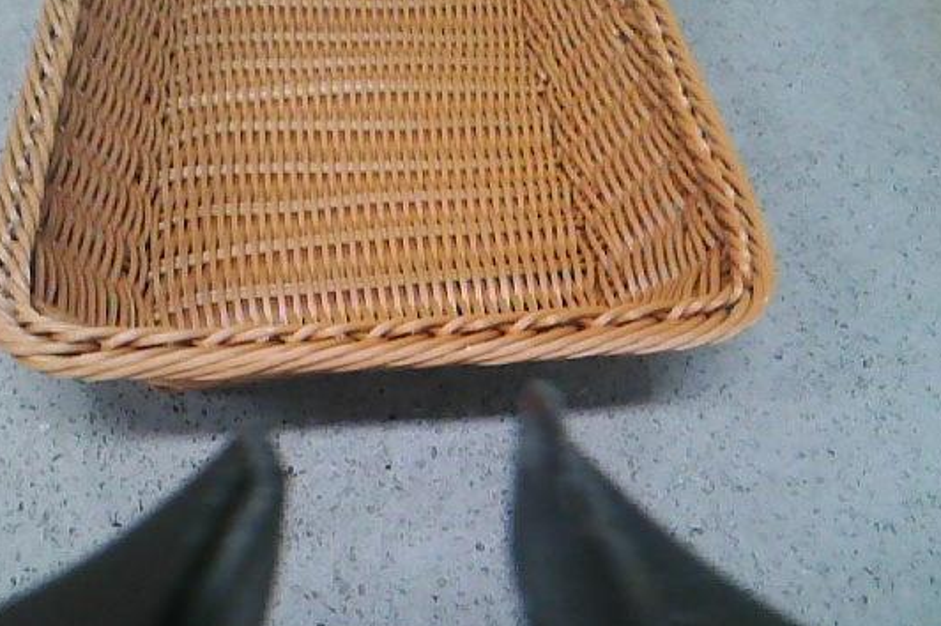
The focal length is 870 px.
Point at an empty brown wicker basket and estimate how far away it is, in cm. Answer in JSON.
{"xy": [379, 329], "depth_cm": 24.9}
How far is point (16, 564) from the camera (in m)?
0.272
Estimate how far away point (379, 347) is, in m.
0.247
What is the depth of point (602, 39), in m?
0.365
